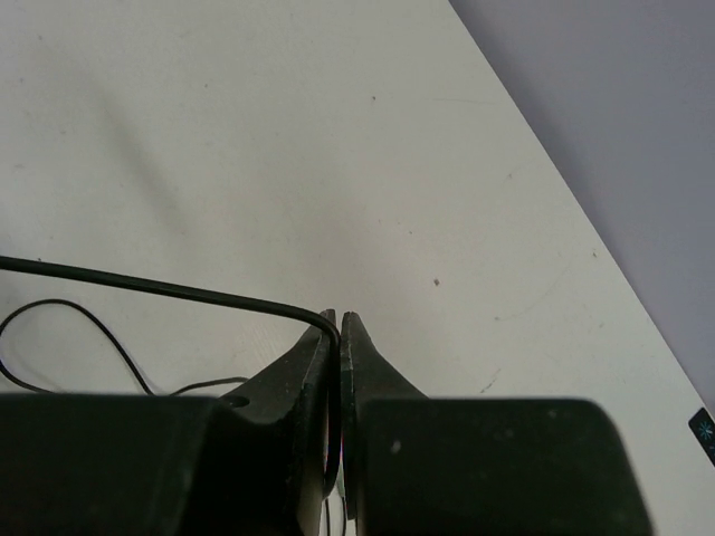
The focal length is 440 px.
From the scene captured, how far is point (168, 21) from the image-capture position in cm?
42.8

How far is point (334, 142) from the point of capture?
1.455 ft

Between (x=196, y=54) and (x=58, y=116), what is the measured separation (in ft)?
0.45

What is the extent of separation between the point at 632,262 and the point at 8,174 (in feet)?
2.03

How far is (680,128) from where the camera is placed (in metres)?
0.39

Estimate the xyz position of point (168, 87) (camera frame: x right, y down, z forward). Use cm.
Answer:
(-18.0, -17.7, 41.0)

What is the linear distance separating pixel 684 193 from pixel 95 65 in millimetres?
567

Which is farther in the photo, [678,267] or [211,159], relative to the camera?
[678,267]

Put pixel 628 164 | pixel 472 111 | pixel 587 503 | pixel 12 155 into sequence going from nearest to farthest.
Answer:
pixel 587 503 → pixel 12 155 → pixel 628 164 → pixel 472 111

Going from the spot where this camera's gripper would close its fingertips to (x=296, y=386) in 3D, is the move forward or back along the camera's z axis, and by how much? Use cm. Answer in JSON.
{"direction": "back", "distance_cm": 6.5}

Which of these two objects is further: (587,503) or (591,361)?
(591,361)

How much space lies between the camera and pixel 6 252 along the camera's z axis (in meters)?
0.34

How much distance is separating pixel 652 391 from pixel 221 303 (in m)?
0.46

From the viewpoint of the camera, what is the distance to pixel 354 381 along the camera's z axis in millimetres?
88

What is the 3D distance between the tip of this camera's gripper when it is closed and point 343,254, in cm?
26.8

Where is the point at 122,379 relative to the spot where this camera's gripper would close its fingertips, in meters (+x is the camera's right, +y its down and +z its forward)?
(-0.177, 0.065, 0.189)

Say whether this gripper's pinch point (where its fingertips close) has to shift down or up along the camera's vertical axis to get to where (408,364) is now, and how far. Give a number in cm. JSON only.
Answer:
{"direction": "down", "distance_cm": 6.7}

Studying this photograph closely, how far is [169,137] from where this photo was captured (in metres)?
0.40

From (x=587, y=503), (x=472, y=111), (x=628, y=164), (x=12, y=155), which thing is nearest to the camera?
(x=587, y=503)

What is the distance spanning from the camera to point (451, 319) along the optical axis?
0.43m

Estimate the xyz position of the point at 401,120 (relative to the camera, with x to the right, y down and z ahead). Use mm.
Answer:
(47, -168, 473)

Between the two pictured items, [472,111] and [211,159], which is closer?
[211,159]

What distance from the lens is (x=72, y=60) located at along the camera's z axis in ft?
1.29

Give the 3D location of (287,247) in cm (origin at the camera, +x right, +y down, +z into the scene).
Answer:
(-6.4, -2.5, 40.2)

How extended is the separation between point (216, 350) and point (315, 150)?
0.703 feet

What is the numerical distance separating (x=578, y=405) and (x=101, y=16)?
0.52 m

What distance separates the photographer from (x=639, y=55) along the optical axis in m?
0.40
